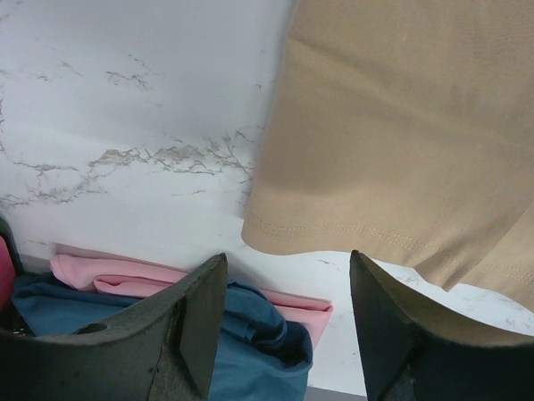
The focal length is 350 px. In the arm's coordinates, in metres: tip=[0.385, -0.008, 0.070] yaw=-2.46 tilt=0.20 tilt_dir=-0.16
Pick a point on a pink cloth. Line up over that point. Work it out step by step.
Pink cloth: at (104, 276)
Spot straight below the gripper: (301, 180)
Error right in the picture ≈ -0.141 m
Error up in the picture ≈ -0.088 m
Picture right, in the arm's axes = (cos(yaw), sin(yaw)) = (cos(-2.46), sin(-2.46)) = (-0.777, -0.630)
Picture up, in the arm's axes = (-sin(yaw), cos(yaw)) = (0.630, -0.777)
Move = error right · picture right + error up · picture up = -0.141 · (-0.777, -0.630) + (-0.088) · (0.630, -0.777) = (0.054, 0.157) m
New position = tip + move = (0.385, -0.008) + (0.054, 0.157) = (0.439, 0.149) m
Distance to move = √(0.054² + 0.157²) = 0.166 m
Lined up to begin with (within 0.02 m)? 0.166 ≥ 0.02, so no
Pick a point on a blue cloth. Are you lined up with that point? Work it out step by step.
Blue cloth: at (54, 308)
Spot straight below the gripper: (301, 180)
Error right in the picture ≈ -0.169 m
Error up in the picture ≈ -0.099 m
Picture right, in the arm's axes = (cos(yaw), sin(yaw)) = (cos(-2.46), sin(-2.46)) = (-0.777, -0.630)
Picture up, in the arm's axes = (-sin(yaw), cos(yaw)) = (0.630, -0.777)
Move = error right · picture right + error up · picture up = -0.169 · (-0.777, -0.630) + (-0.099) · (0.630, -0.777) = (0.069, 0.183) m
New position = tip + move = (0.385, -0.008) + (0.069, 0.183) = (0.454, 0.175) m
Distance to move = √(0.069² + 0.183²) = 0.196 m
Lined up (within 0.02 m)? 0.196 ≥ 0.02, so no
